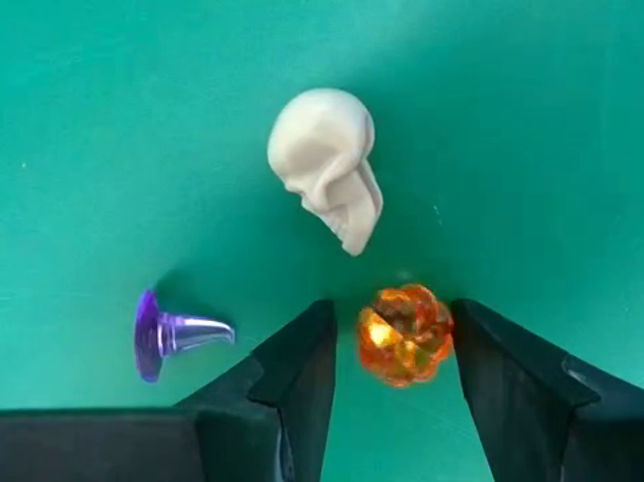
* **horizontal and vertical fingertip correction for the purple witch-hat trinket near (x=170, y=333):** 5.5 centimetres left, then 0.0 centimetres down.
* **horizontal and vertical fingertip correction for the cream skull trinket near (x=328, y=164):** 1.5 centimetres left, then 4.1 centimetres up.
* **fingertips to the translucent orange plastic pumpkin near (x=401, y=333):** 0.8 centimetres.
